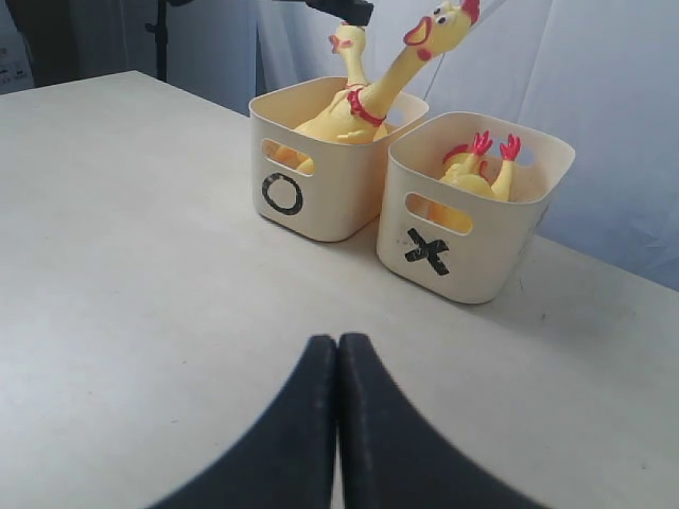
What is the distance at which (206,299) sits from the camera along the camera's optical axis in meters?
0.553

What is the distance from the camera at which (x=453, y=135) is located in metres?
0.741

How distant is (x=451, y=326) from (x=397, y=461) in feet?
1.682

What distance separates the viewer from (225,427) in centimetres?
42.7

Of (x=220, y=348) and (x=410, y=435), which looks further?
(x=220, y=348)

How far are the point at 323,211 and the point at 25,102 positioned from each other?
0.637 metres

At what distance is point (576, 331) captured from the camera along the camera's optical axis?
1.908 feet

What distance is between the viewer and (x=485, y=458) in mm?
432

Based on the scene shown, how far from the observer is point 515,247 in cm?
55.5

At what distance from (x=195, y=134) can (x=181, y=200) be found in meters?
0.230

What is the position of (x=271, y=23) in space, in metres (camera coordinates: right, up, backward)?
(-0.155, 0.487, -1.229)

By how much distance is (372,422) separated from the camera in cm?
8.0

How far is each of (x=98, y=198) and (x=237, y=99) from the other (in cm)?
80.3

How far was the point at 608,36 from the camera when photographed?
72.6 centimetres

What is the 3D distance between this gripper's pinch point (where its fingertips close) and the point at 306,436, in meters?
0.045

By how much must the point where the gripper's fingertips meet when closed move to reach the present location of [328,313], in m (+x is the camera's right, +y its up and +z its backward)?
(-0.009, -0.055, -0.436)

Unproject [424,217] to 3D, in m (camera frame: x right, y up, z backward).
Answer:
(0.097, 0.016, -0.581)

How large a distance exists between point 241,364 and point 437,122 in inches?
16.34

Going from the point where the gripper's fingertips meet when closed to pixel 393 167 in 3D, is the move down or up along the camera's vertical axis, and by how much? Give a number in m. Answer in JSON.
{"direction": "up", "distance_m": 0.102}

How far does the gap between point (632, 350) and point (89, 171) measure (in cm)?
72.7

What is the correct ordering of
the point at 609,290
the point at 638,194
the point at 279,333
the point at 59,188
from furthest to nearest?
the point at 638,194 > the point at 59,188 > the point at 609,290 > the point at 279,333

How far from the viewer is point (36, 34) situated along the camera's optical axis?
1702mm

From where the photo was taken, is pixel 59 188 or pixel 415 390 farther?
pixel 59 188

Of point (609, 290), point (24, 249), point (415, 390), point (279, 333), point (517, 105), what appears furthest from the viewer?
point (517, 105)

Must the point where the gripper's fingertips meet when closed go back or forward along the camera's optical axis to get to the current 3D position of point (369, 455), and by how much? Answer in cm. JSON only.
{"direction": "back", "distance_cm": 4.9}

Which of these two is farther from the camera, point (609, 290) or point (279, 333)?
point (609, 290)

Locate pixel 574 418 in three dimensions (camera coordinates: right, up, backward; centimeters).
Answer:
(21.4, -16.9, -47.7)
